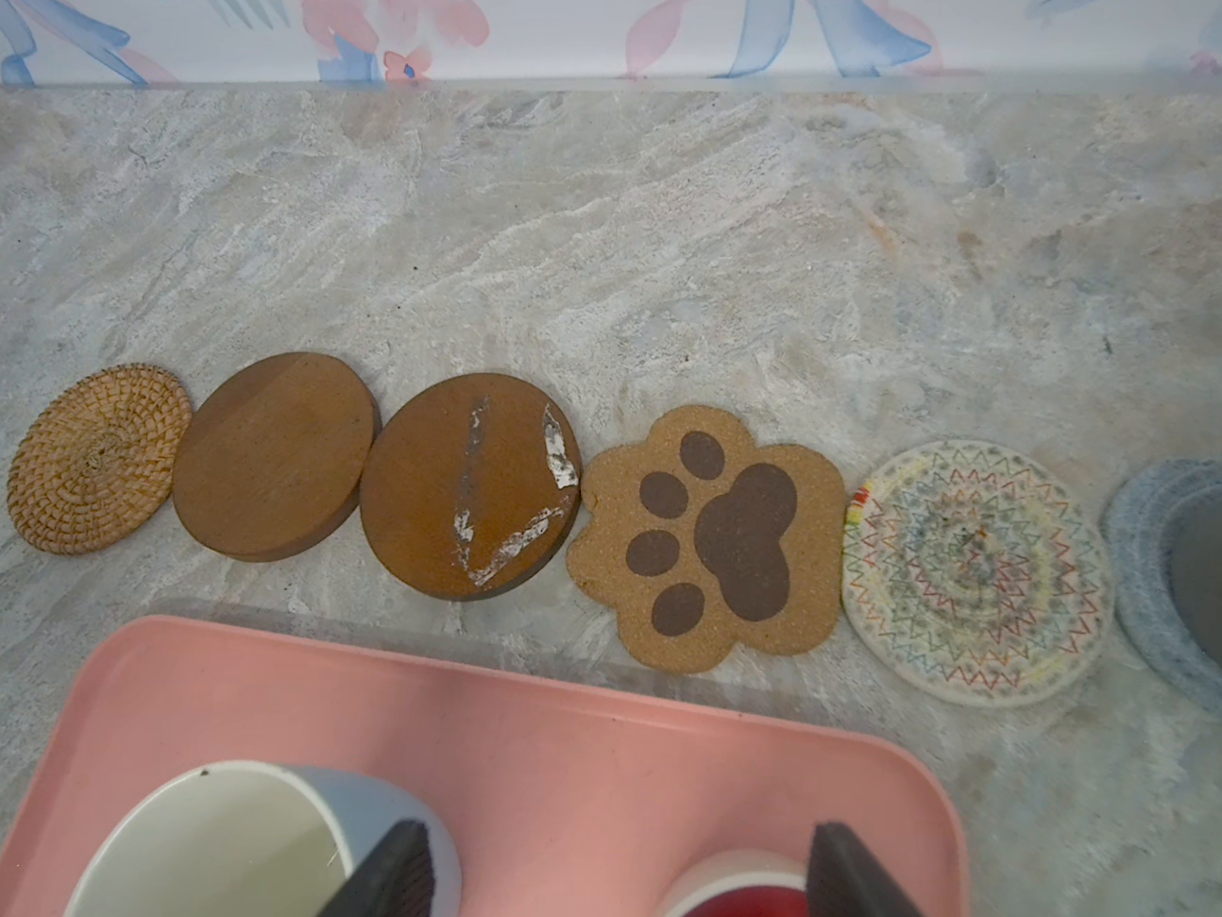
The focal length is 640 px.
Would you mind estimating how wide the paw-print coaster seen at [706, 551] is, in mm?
117 millimetres
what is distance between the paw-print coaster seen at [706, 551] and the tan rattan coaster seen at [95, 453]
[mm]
341 millimetres
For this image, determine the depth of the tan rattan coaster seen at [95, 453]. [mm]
354 millimetres
